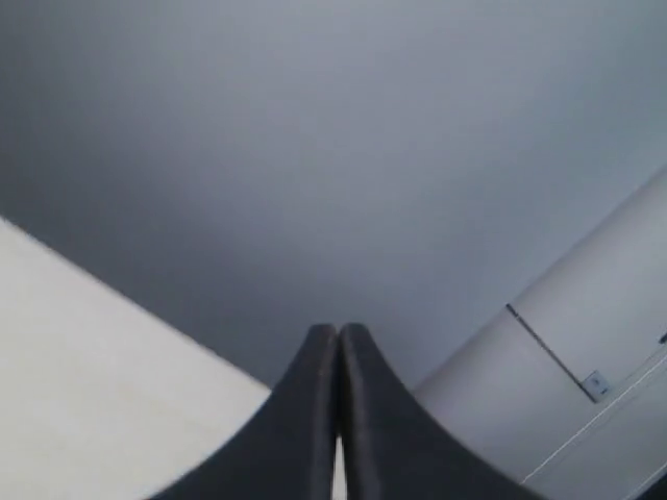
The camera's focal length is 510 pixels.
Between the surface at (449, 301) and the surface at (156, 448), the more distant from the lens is the surface at (449, 301).
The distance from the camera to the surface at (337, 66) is 99.9 centimetres.
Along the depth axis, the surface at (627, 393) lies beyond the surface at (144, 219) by 38.5 centimetres.
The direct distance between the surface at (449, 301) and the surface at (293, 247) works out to 44.8 centimetres.
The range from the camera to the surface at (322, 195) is 109.6 centimetres.
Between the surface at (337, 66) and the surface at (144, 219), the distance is 48.0 centimetres.
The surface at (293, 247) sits 112.1 centimetres from the camera.
